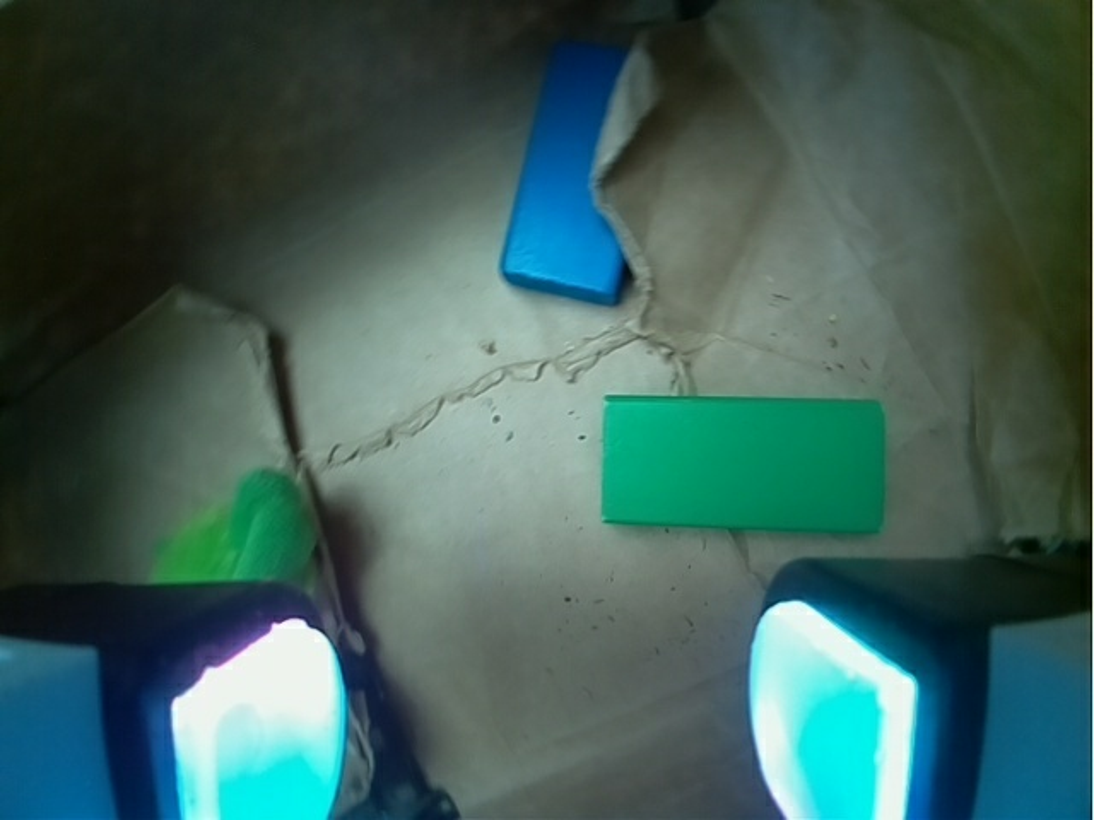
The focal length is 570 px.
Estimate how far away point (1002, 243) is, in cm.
11.0
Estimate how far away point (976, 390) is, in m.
0.124
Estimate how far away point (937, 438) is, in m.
0.129
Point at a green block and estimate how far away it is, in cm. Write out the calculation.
Position in the image: (727, 462)
Opposite edges: (604, 460), (885, 467)
Span in the image = √((885 − 604)² + (467 − 460)²) = 281 px
True span ≈ 6.0 cm
Distance from the camera = focal length × true span ÷ span in the image = 570 × 6.0 ÷ 281 = 12.2 cm
